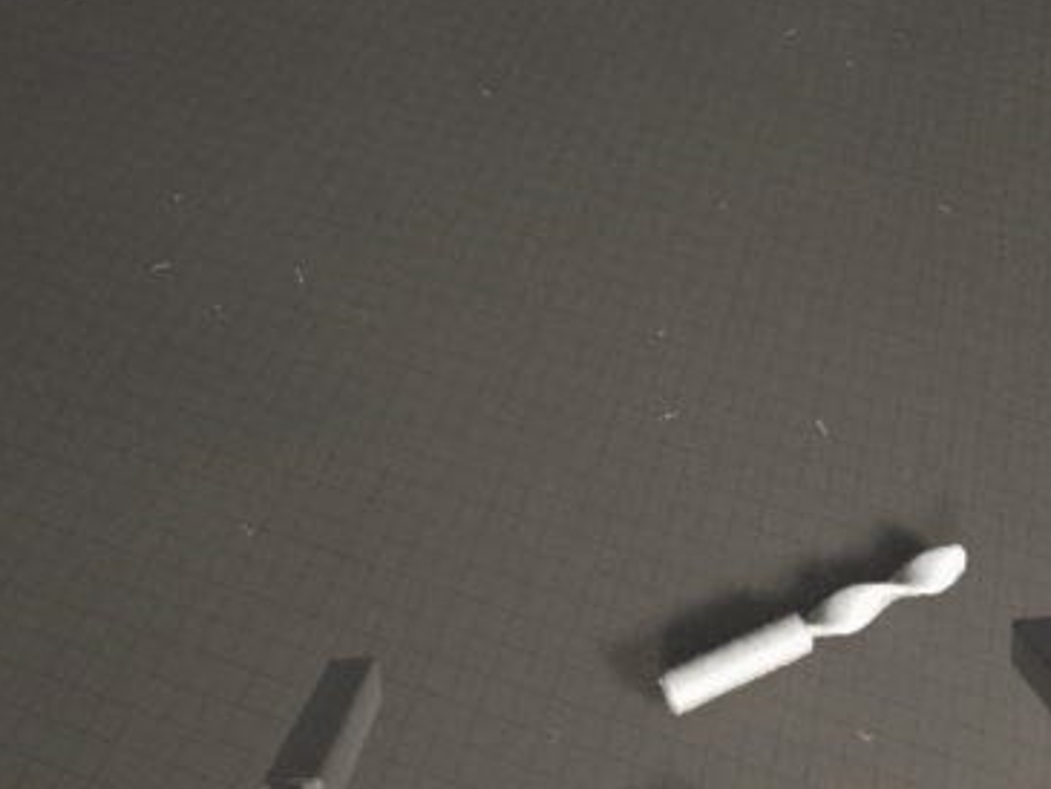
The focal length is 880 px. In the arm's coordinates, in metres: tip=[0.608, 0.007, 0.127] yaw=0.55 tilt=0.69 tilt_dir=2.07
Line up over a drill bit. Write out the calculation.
Drill bit: at (799, 632)
Spot straight below the gripper: (666, 714)
Offset right in the picture ≈ 0.036 m
Offset up in the picture ≈ 0.017 m
Picture right, in the arm's axes = (cos(yaw), sin(yaw)) = (cos(0.55), sin(0.55)) = (0.853, 0.523)
Picture up, in the arm's axes = (-sin(yaw), cos(yaw)) = (-0.523, 0.853)
Move = offset right × picture right + offset up × picture up = 0.036 × (0.853, 0.523) + 0.017 × (-0.523, 0.853) = (0.022, 0.033) m
Target = tip + move = (0.608, 0.007) + (0.022, 0.033) = (0.630, 0.040) m
Distance to move = √(0.022² + 0.033²) = 0.040 m
Lined up before the move (within 0.02 m)? 0.040 ≥ 0.02, so no
